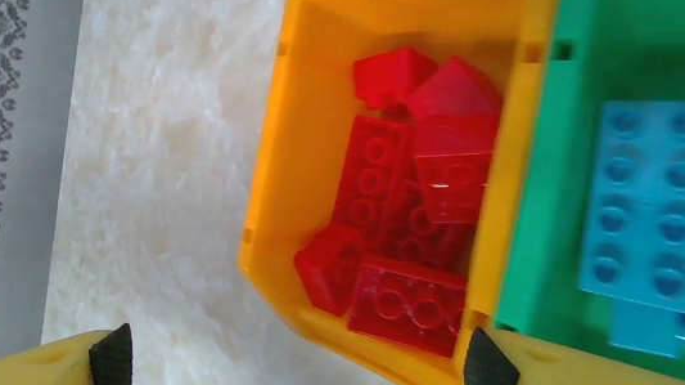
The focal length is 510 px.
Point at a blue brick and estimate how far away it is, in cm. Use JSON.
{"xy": [644, 238], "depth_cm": 15.4}
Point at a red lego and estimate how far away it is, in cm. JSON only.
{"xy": [410, 305], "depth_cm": 21.7}
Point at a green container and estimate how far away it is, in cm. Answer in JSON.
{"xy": [630, 32], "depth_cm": 18.2}
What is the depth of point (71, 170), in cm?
55.0
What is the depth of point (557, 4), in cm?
15.6
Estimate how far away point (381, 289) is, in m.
0.218
